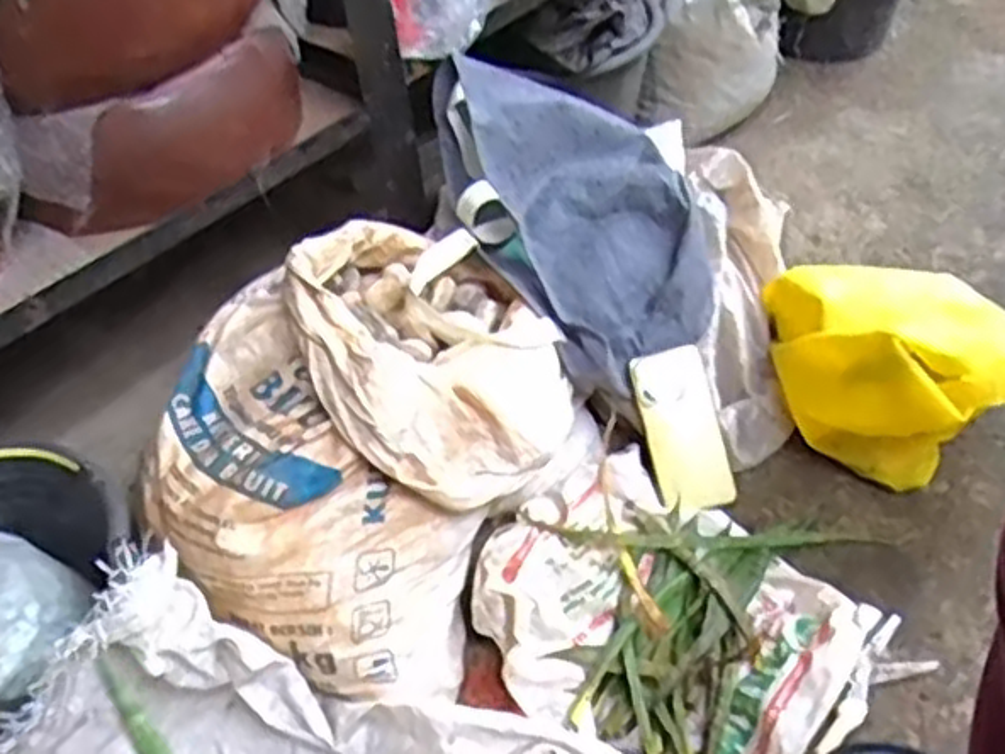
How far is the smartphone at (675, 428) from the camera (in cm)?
102.7
